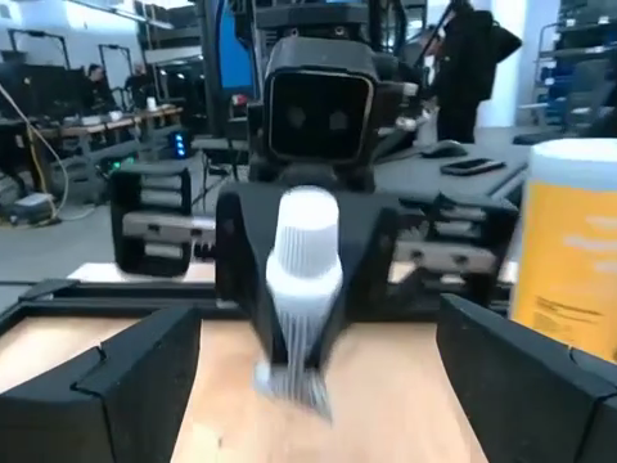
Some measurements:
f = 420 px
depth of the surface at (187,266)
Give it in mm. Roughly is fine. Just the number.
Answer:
205
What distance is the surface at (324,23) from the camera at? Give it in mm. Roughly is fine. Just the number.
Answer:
224
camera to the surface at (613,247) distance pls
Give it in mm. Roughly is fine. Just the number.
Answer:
347
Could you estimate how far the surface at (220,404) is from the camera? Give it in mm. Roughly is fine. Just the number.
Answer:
382
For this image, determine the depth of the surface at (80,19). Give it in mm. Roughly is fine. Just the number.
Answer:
4859
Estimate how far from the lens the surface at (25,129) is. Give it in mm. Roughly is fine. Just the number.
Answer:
3801
